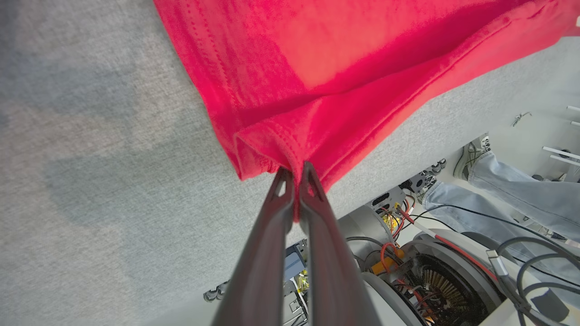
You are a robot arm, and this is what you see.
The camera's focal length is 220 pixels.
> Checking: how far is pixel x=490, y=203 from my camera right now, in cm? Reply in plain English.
From the lens, pixel x=490, y=203 is about 70.7 centimeters away.
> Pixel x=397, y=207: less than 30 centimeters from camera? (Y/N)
N
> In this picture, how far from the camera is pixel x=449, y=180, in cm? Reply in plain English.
In this image, the depth of pixel x=449, y=180 is roughly 105.3 centimeters.
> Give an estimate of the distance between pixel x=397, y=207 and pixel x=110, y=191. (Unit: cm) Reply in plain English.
Measured in 3D, the distance from pixel x=397, y=207 to pixel x=110, y=191 is 74.9 centimeters.
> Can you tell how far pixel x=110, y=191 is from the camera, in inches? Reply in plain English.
Relative to the camera, pixel x=110, y=191 sits at a depth of 4.6 inches.
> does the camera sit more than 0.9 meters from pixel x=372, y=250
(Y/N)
N
